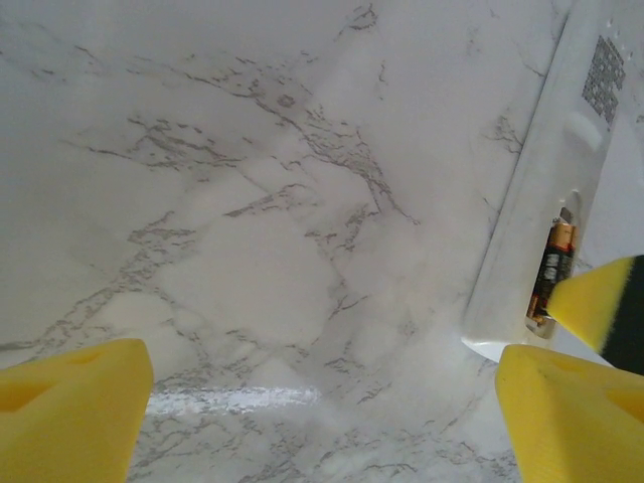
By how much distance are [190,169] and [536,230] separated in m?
0.146

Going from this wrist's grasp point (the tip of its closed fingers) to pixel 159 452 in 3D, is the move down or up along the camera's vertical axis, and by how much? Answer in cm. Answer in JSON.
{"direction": "down", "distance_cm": 3.3}

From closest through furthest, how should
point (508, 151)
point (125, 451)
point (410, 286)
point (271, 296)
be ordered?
point (125, 451) → point (271, 296) → point (410, 286) → point (508, 151)

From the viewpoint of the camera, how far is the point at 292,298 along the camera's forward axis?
0.439 ft

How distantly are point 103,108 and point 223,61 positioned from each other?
36mm

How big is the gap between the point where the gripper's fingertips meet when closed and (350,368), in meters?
0.058

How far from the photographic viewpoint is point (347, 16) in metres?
0.135

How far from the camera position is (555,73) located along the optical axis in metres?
0.196

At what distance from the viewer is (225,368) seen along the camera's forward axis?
12.4 centimetres

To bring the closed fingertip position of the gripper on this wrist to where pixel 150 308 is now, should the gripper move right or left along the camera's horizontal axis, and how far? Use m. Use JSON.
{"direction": "left", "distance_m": 0.049}

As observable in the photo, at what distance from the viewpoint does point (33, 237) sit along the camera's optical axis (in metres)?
0.095

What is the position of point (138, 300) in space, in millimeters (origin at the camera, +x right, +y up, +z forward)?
(-51, -17, 109)

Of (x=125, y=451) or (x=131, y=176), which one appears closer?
(x=125, y=451)

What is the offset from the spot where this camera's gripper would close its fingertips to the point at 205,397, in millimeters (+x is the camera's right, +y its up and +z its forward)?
(-37, -19, 26)

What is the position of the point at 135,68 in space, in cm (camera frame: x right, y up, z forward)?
(-4.9, 4.5, 10.3)

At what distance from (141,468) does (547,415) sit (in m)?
0.108

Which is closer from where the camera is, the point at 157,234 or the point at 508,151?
the point at 157,234

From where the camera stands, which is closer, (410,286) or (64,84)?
(64,84)

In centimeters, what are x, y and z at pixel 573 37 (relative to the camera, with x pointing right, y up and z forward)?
(13.0, 10.4, 20.1)

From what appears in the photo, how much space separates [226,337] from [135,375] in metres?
0.037

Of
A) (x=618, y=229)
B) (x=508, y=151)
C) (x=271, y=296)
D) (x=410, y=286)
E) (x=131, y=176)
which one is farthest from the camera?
(x=618, y=229)

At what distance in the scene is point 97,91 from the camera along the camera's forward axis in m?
0.099

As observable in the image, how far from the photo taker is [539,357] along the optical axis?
8.1cm

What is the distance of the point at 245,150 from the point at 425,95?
0.262 ft

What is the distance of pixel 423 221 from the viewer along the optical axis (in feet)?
0.531

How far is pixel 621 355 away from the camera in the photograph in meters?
0.124

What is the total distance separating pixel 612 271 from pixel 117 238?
6.26 inches
